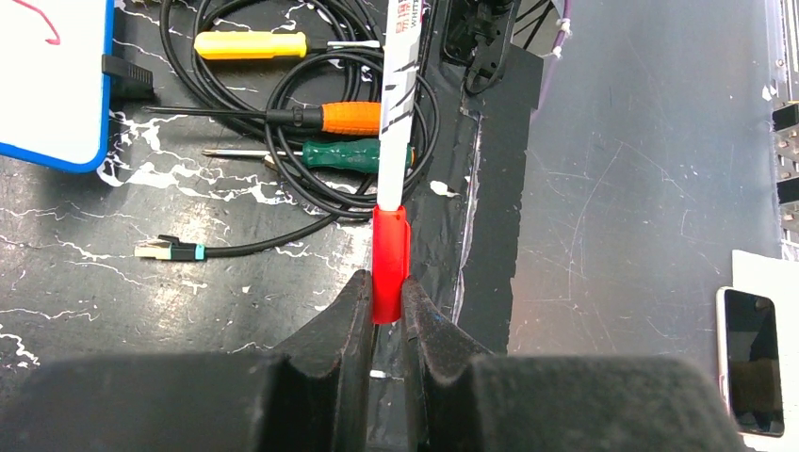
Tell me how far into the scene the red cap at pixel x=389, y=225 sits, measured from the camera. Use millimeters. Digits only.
135
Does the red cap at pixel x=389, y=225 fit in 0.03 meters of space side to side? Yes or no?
Yes.
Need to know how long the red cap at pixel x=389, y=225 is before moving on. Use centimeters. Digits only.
3.9
